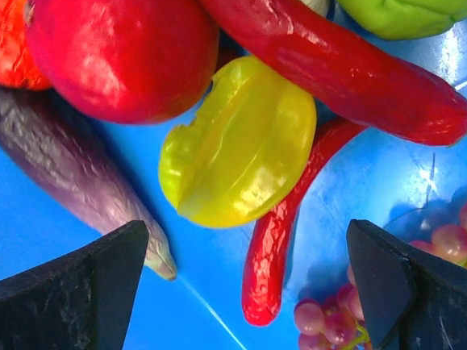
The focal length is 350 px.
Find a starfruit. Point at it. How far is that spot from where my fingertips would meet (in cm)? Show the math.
Where the fingertips would meet: at (247, 227), depth ≈ 14.9 cm
Starfruit: at (234, 157), depth ≈ 15.6 cm
Forward = object depth − fingertip depth = 15.6 − 14.9 = 0.7 cm
Right of the fingertips ≈ -0.6 cm
Down from the fingertips ≈ -3.0 cm
Total distance = √(forward² + right² + down²) = √(0.7² + (-0.6)² + (-3.0)²) = 3.1 cm
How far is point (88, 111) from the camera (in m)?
0.138
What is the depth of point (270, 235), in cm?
18.8
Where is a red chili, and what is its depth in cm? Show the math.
Pixel: (376, 89)
Opposite edges: (311, 93), (347, 30)
Size in the image = √((347 − 311)² + (93 − 30)²) = 73 px
True size ≈ 2.5 cm
Distance = focal length × true size / size in the image = 350 × 2.5 / 73 = 12.0 cm
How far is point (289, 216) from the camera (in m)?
0.185
